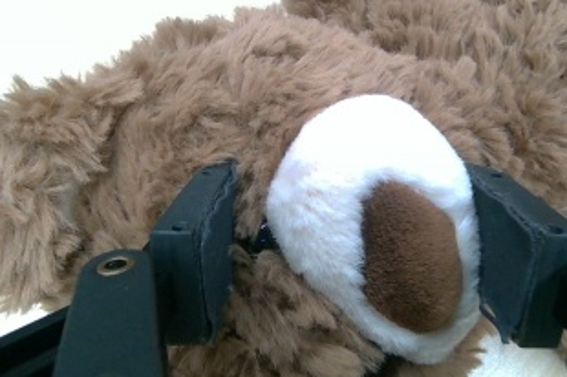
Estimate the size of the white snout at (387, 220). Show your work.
True size ~ 4.7 cm
Edge pixels: (297, 137), (478, 304)
Size in the image = sqrt((478 - 297)**2 + (304 - 137)**2) = 246 px
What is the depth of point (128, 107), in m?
0.087
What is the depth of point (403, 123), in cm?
7.3
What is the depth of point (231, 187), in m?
0.078
